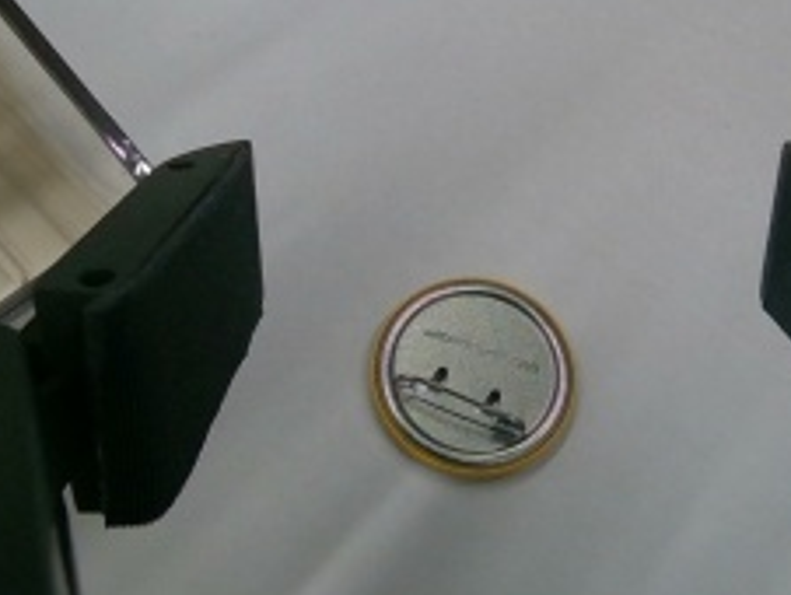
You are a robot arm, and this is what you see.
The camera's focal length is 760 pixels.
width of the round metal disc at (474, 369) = 4 centimeters
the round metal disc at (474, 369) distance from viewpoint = 17 centimeters
